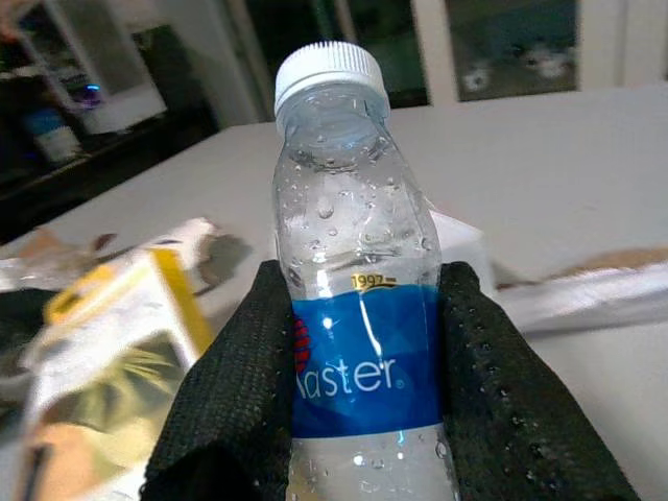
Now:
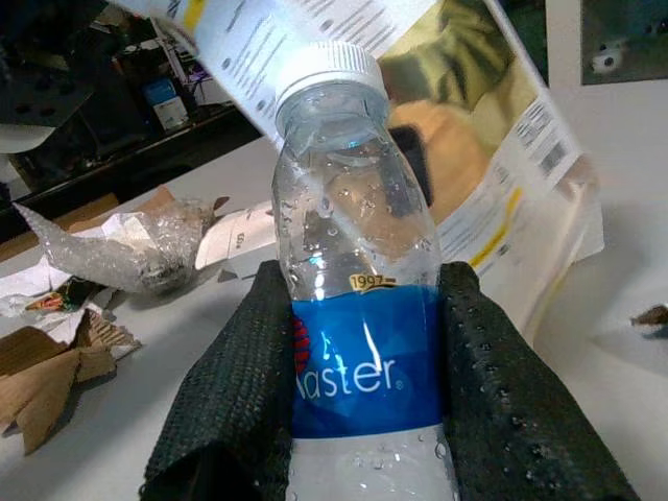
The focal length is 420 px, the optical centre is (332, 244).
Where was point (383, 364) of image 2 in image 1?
moved
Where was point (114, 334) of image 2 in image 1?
out of view
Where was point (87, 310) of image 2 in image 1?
out of view
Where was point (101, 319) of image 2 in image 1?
out of view
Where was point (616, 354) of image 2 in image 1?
hidden
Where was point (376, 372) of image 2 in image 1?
moved
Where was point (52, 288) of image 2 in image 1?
out of view
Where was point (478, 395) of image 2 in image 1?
on the gripper
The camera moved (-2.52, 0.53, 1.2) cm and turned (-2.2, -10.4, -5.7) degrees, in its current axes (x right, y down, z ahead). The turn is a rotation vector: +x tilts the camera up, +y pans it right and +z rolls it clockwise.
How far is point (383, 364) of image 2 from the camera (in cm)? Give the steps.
Match in image 1: it moved, so can't triangulate
Depth by eye ≈ 7.2 cm
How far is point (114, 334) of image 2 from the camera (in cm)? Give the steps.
Match in image 1: out of view, so can't triangulate
Depth by eye ≈ 29.1 cm
